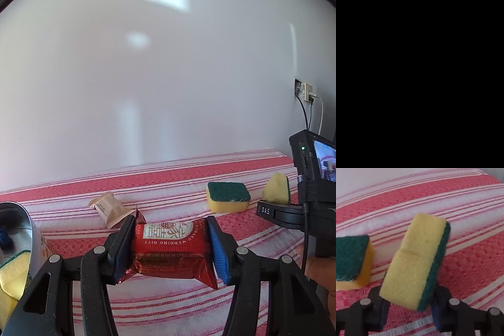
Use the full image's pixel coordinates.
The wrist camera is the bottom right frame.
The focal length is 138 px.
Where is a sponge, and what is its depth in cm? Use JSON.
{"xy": [415, 265], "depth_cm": 7.4}
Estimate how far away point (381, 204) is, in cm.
21.8
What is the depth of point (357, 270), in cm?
10.7
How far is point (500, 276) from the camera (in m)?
0.119
